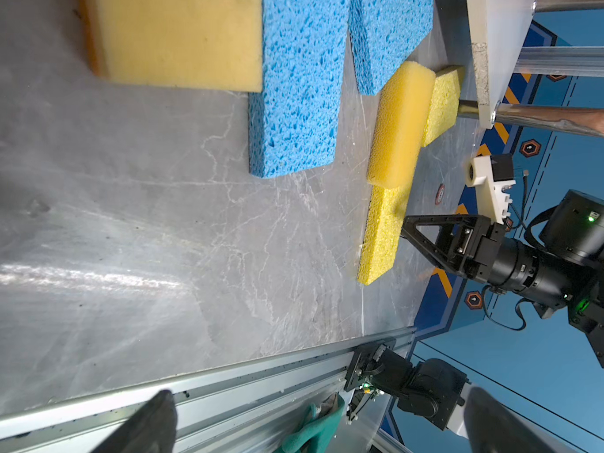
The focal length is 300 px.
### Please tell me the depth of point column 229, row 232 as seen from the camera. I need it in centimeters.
Approx. 19.5 cm.

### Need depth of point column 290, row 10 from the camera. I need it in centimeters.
Approx. 16.6 cm.

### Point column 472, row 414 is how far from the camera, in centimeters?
Approx. 8.8 cm.

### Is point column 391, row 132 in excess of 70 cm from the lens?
No.

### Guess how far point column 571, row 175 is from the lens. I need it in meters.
Approx. 0.674 m.

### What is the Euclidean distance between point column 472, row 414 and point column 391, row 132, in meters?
Approx. 0.251 m.

